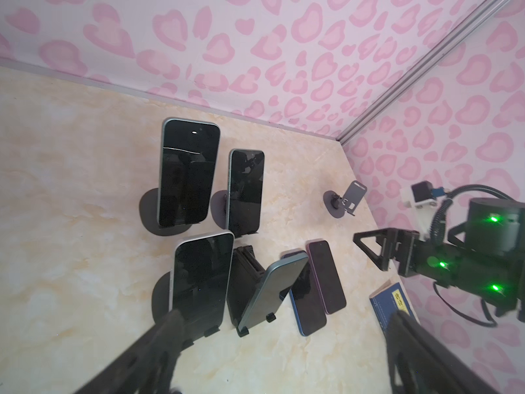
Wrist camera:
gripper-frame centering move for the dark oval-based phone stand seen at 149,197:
22 centimeters to the left, 8 centimeters down
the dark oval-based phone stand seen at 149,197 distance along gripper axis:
27 centimeters
